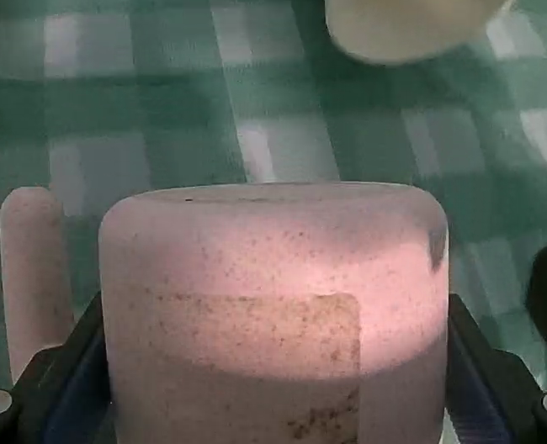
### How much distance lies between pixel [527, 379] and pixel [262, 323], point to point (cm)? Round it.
approx 5 centimetres

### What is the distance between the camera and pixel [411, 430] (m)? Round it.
Roughly 0.08 metres.

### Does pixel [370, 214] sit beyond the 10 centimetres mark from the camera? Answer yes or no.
no

